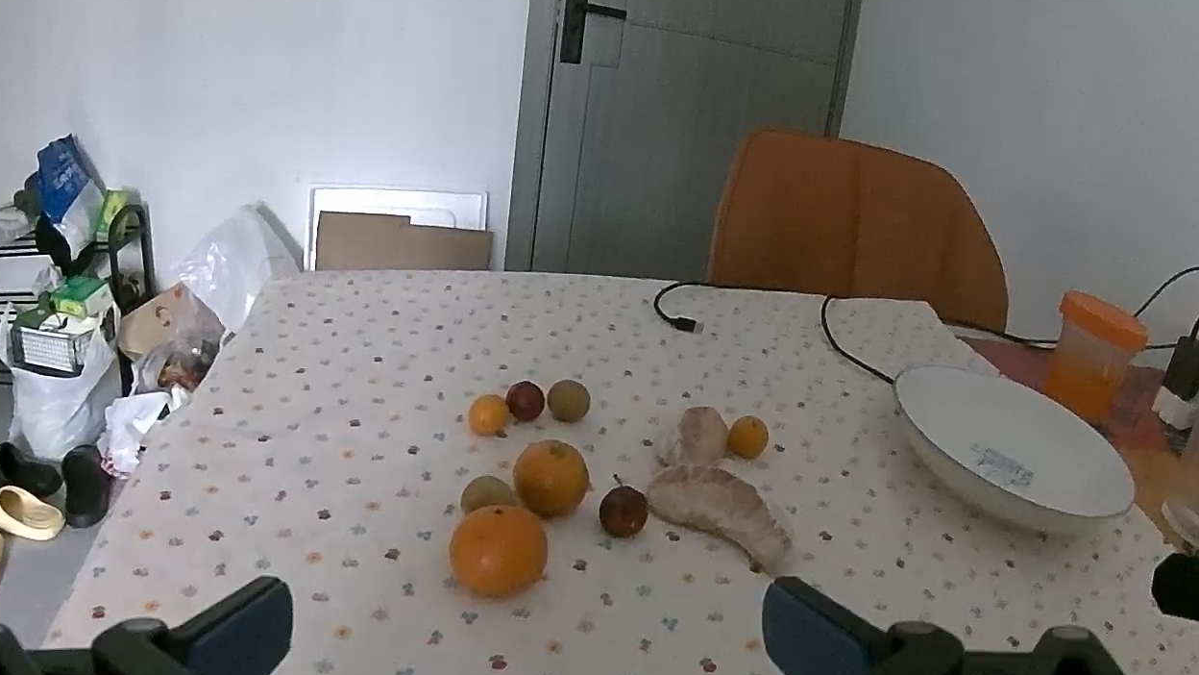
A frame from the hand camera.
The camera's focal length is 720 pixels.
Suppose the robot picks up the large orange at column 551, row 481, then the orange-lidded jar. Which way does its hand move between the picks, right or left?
Right.

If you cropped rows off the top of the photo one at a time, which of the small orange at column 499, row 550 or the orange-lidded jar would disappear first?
The orange-lidded jar.

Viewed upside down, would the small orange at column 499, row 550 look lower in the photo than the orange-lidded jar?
No.

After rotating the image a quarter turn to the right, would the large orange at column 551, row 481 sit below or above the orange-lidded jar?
Above.

